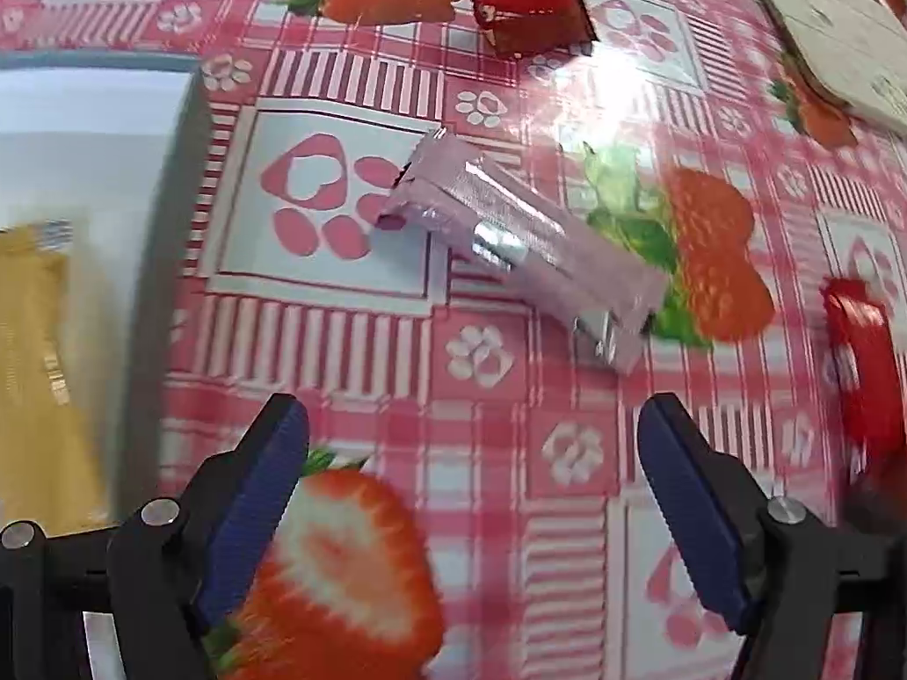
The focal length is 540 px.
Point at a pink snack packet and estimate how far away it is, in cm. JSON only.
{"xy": [530, 235], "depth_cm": 15.8}
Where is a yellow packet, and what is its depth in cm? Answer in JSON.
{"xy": [25, 366], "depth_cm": 9.7}
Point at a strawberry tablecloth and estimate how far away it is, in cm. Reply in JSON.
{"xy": [345, 32], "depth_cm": 19.0}
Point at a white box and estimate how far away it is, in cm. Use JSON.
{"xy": [178, 155], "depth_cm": 12.3}
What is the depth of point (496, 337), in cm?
15.7
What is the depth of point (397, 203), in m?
0.15
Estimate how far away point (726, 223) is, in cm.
19.9
